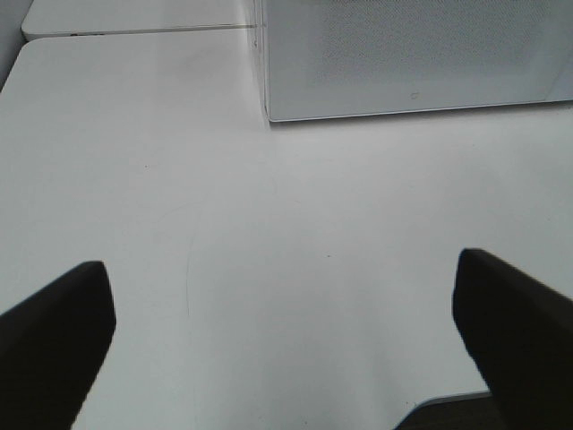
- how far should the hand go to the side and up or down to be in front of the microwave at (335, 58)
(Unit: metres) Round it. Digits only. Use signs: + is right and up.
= [+0.06, +0.04]
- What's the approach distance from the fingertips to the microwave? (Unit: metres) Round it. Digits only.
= 0.42
